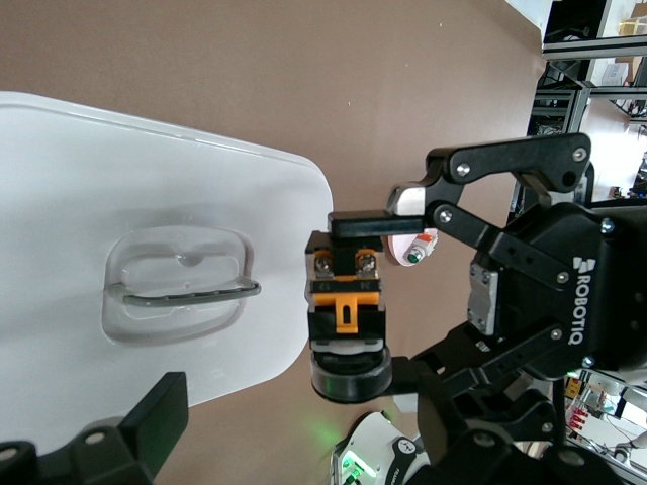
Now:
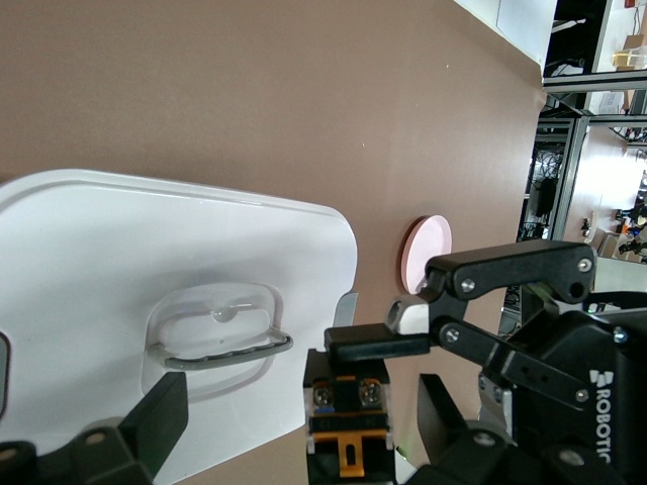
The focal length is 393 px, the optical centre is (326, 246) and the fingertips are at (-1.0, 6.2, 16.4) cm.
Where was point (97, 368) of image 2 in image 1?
[53, 302]
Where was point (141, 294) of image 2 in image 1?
[98, 230]
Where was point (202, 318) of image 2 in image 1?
[166, 260]
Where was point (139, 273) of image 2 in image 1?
[95, 208]
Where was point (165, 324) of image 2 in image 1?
[126, 264]
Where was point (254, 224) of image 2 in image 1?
[222, 168]
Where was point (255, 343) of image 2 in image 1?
[221, 287]
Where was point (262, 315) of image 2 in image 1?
[230, 262]
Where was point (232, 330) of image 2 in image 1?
[197, 275]
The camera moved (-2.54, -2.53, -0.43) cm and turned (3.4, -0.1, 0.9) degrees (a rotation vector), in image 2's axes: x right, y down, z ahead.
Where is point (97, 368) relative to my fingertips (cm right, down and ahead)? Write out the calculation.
In image 1: (53, 302)
Lens distortion: small
Without the rotation = (53, 302) rotated by (-3.4, 0.1, -0.9) degrees = (52, 330)
Shift in x = 52 - 97 = -45 px
Pixels from centre = 52 - 326 = -274 px
Depth = (focal length * move right - pixels from centre * move ahead) / shift = (393 * (-2.54) - (-274) * (-0.43)) / (-45) = (-998.22 - 117.82) / (-45) = -1116.04 / (-45) = 24.8 cm
Right of the camera: about -14.6 cm
Down from the camera: about 7.8 cm
From the fingertips = (right, down, depth) - fingertips = (-14.6, 7.8, 24.8) - (-1.0, 6.2, 16.4) = (-13.6, 1.6, 8.4) cm
Would closing now pinch that exact spot? no
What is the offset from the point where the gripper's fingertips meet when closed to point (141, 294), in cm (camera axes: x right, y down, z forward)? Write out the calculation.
In image 1: (98, 230)
Lens distortion: small
Without the rotation = (98, 230) rotated by (-3.4, 0.1, -0.9) degrees = (99, 257)
Shift in x = 99 - 141 = -42 px
Pixels from centre = 99 - 326 = -227 px
Depth = (focal length * move right - pixels from centre * move ahead) / shift = (393 * (-2.54) - (-227) * (-0.43)) / (-42) = (-998.22 - 97.61) / (-42) = -1095.83 / (-42) = 26.1 cm
Right of the camera: about -12.5 cm
Down from the camera: about 3.2 cm
From the fingertips = (right, down, depth) - fingertips = (-12.5, 3.2, 26.1) - (-1.0, 6.2, 16.4) = (-11.5, -3.0, 9.7) cm
Would closing now pinch that exact spot? no
